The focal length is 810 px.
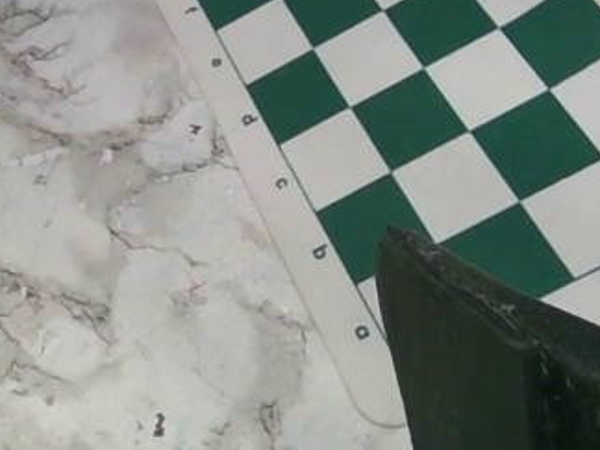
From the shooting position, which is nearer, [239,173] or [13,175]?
[239,173]

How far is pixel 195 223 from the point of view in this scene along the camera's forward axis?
1.207 feet

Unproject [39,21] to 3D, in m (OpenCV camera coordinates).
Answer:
(-0.146, -0.114, 0.427)

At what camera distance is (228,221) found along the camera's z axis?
36.5 centimetres

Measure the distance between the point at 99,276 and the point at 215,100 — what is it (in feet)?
0.33

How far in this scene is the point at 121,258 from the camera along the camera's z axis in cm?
36.9

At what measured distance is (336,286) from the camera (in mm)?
345

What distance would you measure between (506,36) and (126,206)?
7.43 inches

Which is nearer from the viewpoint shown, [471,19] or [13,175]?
[471,19]

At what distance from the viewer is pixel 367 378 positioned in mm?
331

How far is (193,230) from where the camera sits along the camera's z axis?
0.37m

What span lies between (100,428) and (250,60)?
18.4 cm

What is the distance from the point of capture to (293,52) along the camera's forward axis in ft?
1.27

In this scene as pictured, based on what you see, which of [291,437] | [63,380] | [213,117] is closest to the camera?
[291,437]

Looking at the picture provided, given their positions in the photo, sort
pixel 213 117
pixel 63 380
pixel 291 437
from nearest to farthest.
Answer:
pixel 291 437 < pixel 63 380 < pixel 213 117

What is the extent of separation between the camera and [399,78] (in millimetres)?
370

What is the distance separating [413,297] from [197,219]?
0.802 ft

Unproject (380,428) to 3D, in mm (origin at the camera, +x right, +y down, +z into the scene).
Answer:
(29, 77, 325)

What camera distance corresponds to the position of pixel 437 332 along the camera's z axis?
12.2 cm

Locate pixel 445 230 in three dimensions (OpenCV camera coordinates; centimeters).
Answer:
(5.8, 0.1, 34.4)

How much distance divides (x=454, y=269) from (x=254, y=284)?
0.23 metres

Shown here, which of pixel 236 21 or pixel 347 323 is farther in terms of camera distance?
pixel 236 21

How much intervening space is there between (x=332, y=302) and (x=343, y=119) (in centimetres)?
8.4
